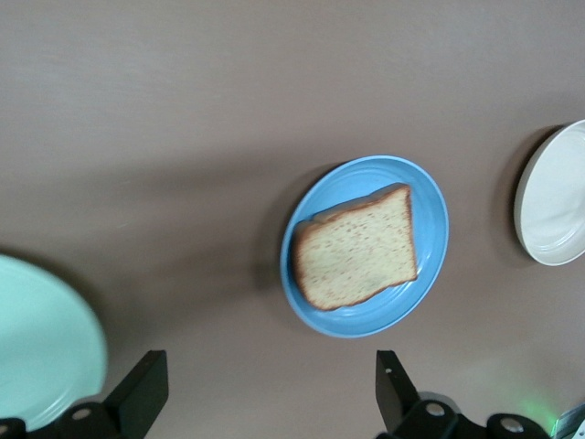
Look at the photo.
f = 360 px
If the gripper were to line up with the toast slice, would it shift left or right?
Right
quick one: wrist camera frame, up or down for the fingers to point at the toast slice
Up
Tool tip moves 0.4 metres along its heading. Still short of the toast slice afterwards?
No
